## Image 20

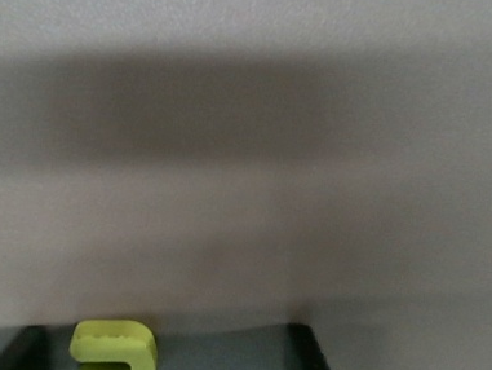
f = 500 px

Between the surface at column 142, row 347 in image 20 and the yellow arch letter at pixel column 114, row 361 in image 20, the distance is 1.6 centimetres.
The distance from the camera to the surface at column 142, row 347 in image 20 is 13.9 centimetres.
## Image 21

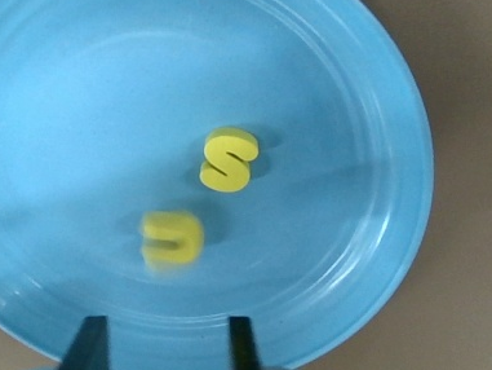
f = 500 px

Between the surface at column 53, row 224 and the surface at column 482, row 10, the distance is 18.4 centimetres.
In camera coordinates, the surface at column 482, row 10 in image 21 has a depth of 17.4 centimetres.
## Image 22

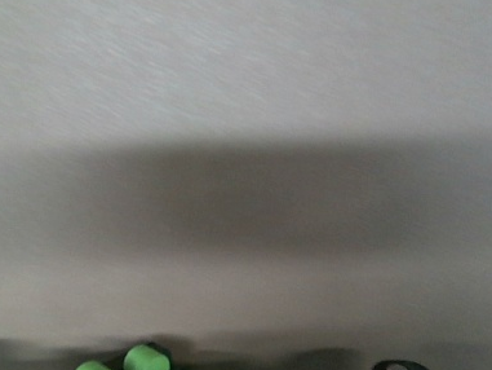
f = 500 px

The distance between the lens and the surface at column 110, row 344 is 14.0 centimetres.
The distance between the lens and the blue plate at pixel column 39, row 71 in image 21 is 17.8 centimetres.
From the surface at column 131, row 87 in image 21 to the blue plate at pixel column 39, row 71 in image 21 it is 3.5 centimetres.
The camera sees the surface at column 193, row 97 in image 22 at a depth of 13.0 centimetres.
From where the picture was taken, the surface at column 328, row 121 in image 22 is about 13.1 centimetres away.
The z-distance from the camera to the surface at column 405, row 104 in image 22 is 13.1 centimetres.
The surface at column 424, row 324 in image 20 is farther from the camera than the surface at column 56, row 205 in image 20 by 2.5 centimetres.
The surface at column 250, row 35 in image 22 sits 12.8 centimetres from the camera.
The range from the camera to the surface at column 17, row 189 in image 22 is 13.3 centimetres.
